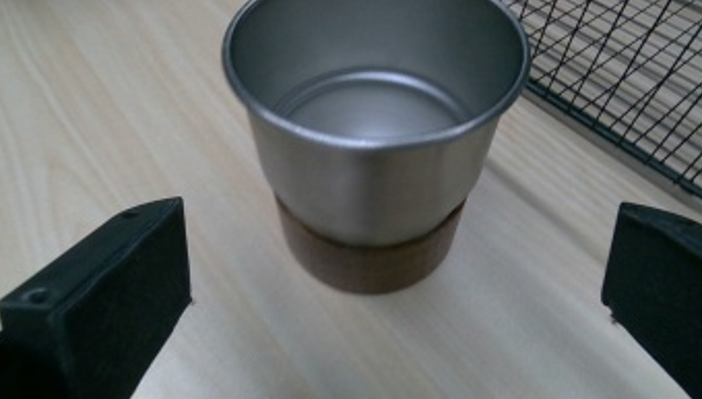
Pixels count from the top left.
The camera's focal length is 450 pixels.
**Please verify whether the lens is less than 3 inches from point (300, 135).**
No

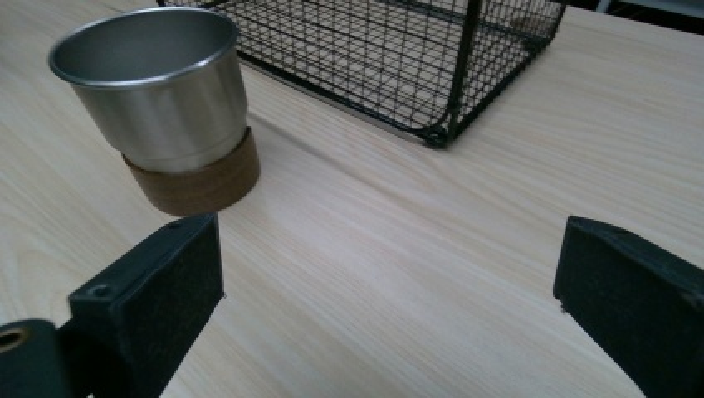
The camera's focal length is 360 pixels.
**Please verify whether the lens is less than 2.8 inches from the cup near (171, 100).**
No

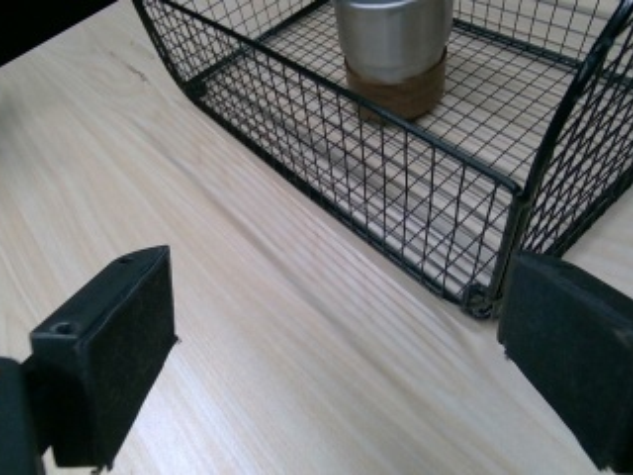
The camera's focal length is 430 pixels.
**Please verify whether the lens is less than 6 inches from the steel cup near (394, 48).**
No

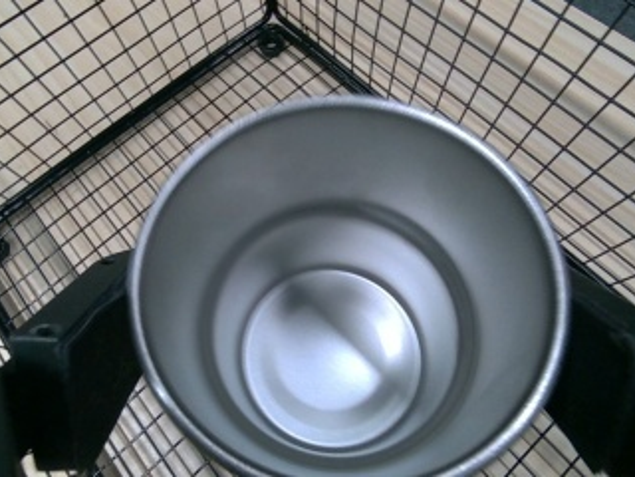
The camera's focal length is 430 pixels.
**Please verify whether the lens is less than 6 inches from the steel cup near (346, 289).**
Yes

